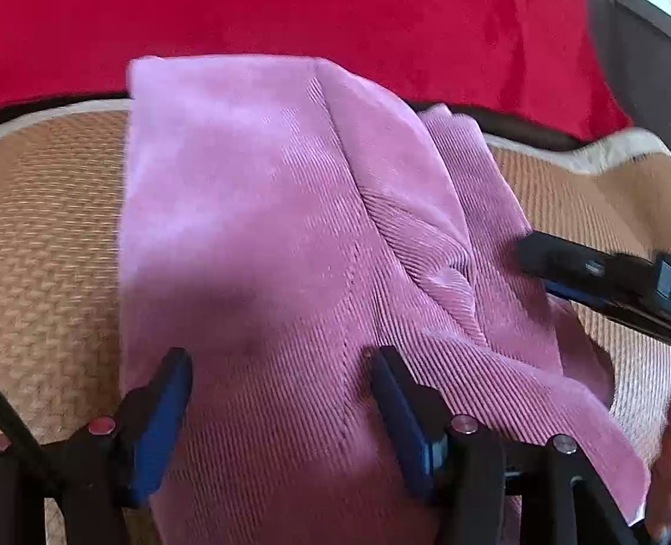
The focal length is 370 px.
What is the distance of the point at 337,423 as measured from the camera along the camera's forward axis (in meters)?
0.11

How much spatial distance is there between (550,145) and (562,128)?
0.06m

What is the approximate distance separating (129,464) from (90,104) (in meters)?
0.39

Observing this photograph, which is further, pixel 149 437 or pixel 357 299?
pixel 357 299

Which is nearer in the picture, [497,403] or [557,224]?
[497,403]

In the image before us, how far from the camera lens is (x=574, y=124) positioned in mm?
592

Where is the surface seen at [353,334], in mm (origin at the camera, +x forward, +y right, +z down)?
(132, 7, 22)

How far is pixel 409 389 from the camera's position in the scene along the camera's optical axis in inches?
3.94

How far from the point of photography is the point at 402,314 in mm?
140

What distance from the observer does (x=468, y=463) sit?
7.0cm

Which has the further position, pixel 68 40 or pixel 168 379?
pixel 68 40

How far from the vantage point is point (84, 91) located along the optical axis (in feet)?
1.00

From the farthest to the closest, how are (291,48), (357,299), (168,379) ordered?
1. (291,48)
2. (357,299)
3. (168,379)

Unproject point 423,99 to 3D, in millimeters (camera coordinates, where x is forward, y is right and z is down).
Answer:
(457, 129, -235)

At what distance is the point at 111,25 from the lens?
0.962 ft

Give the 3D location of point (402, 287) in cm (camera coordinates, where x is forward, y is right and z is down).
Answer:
(14.8, 2.7, 0.6)

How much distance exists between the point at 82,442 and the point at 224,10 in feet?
1.47

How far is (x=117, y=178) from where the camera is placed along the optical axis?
9.86 inches

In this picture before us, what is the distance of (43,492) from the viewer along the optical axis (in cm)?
5.3

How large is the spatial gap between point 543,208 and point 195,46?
0.44 m

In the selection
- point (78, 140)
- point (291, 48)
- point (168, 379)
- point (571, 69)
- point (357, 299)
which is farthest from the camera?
point (571, 69)

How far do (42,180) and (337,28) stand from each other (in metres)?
0.38

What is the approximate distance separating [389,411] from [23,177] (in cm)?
33.8
